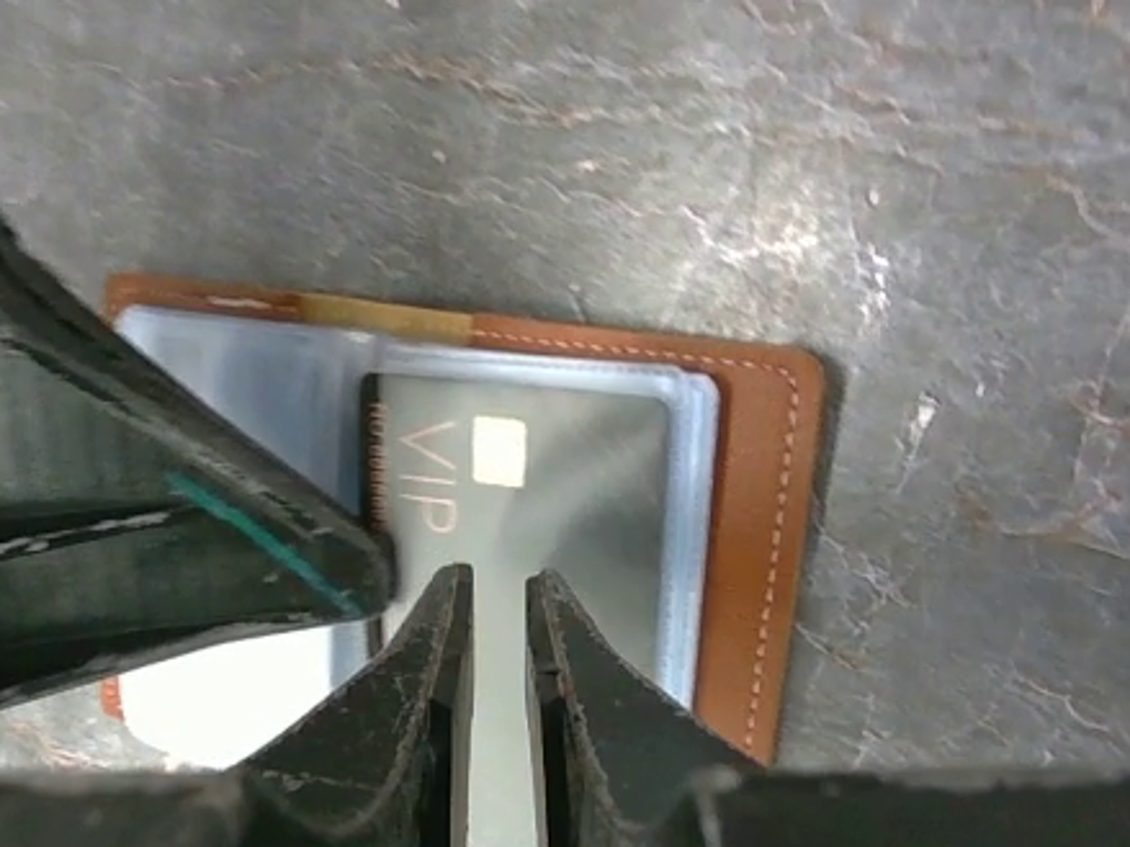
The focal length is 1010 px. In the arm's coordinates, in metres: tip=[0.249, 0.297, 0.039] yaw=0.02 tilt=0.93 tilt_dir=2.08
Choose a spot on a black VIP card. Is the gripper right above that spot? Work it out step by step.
Black VIP card: pixel (500, 480)
Going straight down, the gripper lands at: (581, 561)
Error right in the picture ≈ -0.010 m
Error up in the picture ≈ 0.014 m
Picture right, in the arm's axes = (cos(yaw), sin(yaw)) = (cos(0.02), sin(0.02)) = (1.000, 0.020)
Picture up, in the arm's axes = (-sin(yaw), cos(yaw)) = (-0.020, 1.000)
Move = error right * picture right + error up * picture up = -0.010 * (1.000, 0.020) + 0.014 * (-0.020, 1.000) = (-0.010, 0.014) m
New position = tip + move = (0.249, 0.297) + (-0.010, 0.014) = (0.239, 0.311) m
Distance to move = sqrt((-0.010)^2 + 0.014^2) = 0.017 m
Lined up (within 0.02 m)? 0.017 < 0.02, so yes
